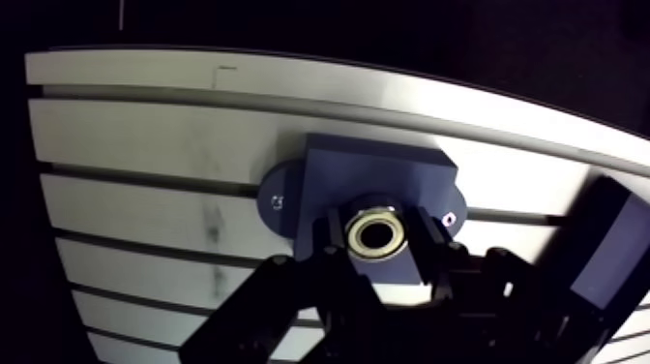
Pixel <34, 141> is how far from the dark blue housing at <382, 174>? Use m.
0.210 m
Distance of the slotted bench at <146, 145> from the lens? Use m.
0.190 m
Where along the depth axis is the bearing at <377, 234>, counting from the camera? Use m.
0.180 m
